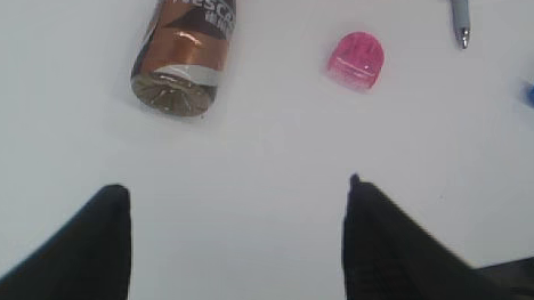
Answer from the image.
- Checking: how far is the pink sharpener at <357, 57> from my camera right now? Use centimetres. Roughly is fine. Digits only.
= 42
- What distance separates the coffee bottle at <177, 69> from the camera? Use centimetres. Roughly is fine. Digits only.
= 35
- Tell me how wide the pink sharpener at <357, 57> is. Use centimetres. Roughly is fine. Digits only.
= 4
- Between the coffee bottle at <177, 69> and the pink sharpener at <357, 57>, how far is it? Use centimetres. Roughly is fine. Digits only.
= 15
